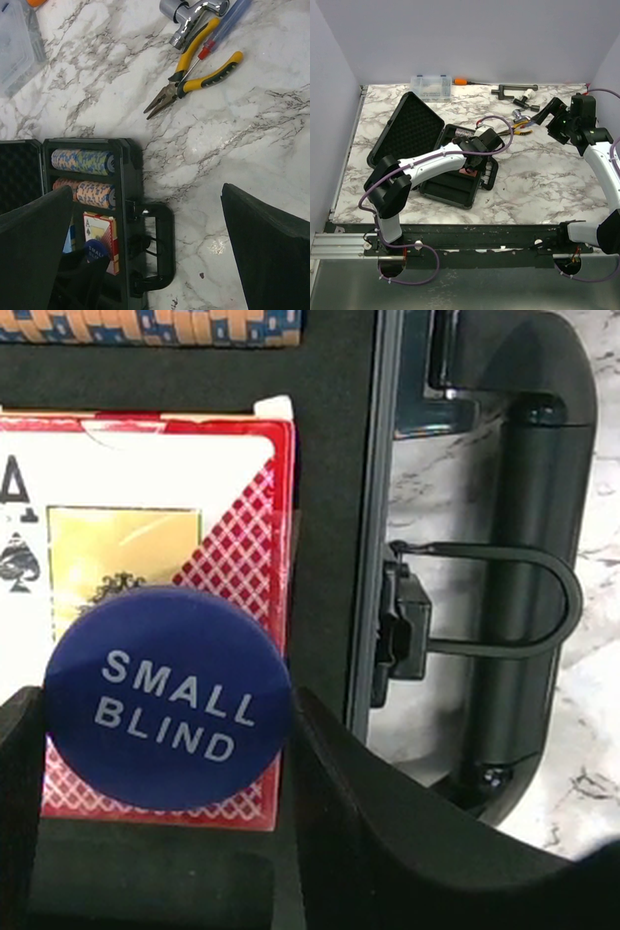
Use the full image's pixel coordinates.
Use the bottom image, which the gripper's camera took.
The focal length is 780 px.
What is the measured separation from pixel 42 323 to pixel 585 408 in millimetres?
125

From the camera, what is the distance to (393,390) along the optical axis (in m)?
0.156

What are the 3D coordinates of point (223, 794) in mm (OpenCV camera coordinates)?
(-18, 35, 154)

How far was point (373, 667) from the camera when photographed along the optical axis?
174 millimetres

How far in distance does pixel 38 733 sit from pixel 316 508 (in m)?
0.071

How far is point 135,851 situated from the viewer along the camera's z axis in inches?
8.23

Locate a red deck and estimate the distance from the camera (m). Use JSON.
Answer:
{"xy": [128, 528], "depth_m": 0.152}

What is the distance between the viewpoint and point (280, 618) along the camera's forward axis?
16.0 centimetres

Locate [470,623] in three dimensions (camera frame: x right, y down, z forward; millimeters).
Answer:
(44, 1, 227)

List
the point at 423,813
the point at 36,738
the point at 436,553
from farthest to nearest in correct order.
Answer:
the point at 436,553, the point at 36,738, the point at 423,813

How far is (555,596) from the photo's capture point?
7.87 inches

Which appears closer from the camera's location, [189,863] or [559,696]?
[189,863]

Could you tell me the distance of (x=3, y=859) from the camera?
102mm

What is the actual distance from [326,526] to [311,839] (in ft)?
0.237

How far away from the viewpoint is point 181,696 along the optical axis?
0.476 ft

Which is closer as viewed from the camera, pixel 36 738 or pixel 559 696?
pixel 36 738

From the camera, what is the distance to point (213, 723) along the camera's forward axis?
0.148m

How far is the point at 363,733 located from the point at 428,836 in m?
0.096

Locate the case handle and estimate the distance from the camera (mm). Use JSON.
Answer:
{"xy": [513, 638], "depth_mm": 203}
